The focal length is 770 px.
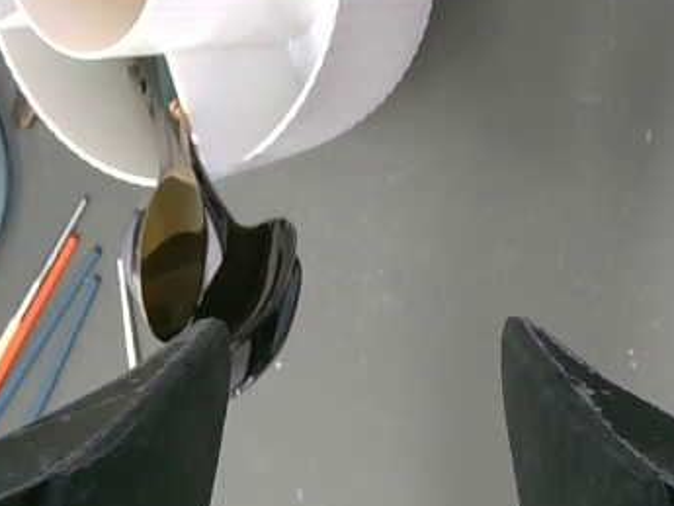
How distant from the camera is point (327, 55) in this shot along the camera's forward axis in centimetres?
21.8

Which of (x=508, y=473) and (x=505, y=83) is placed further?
(x=508, y=473)

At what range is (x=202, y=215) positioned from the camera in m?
0.193

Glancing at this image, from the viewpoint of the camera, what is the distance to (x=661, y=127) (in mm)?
265

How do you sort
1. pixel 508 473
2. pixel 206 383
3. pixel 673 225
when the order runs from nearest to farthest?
1. pixel 206 383
2. pixel 673 225
3. pixel 508 473

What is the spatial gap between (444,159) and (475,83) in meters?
0.034

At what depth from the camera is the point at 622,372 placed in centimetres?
29.6

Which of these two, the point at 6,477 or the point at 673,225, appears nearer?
the point at 6,477

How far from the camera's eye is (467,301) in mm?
322

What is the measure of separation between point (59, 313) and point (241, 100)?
0.244 meters

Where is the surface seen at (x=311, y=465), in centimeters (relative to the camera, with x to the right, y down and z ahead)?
(-1.2, 10.7, 39.1)

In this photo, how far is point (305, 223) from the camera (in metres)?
0.353

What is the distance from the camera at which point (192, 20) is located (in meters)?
0.230

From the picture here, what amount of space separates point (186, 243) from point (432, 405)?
0.190 meters

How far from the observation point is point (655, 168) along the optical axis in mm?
269

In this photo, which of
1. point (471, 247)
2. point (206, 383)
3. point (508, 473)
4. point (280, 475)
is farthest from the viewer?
point (280, 475)

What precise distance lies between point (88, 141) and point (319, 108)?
0.301 feet

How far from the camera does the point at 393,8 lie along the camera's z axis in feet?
0.789

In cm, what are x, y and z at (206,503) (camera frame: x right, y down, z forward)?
(-2.2, 4.2, 13.0)

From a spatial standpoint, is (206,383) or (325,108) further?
(325,108)

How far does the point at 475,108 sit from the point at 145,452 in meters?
0.231

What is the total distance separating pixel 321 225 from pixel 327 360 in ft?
0.218

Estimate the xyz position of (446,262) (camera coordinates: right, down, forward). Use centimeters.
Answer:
(4.6, 0.4, 32.2)
